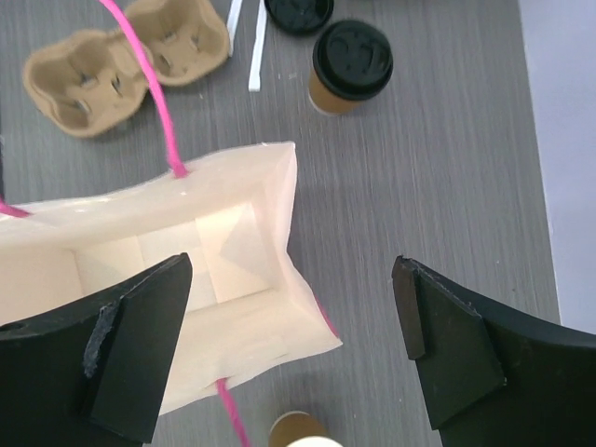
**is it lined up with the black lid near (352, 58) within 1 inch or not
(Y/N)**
N

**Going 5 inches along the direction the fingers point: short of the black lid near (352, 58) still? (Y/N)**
Y

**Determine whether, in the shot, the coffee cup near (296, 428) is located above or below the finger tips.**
below

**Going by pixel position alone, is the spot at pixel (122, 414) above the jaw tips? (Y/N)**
N

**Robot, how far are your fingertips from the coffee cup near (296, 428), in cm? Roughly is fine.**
31 centimeters

